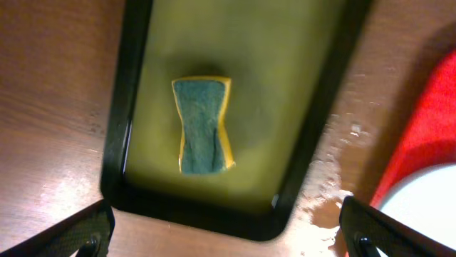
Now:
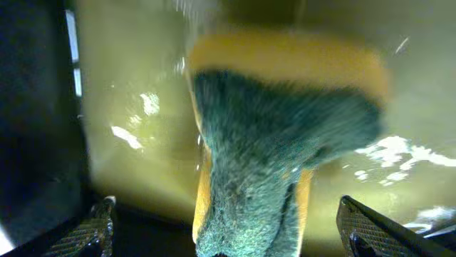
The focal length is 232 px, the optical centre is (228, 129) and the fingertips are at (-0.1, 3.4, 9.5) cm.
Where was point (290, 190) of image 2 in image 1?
[215, 130]
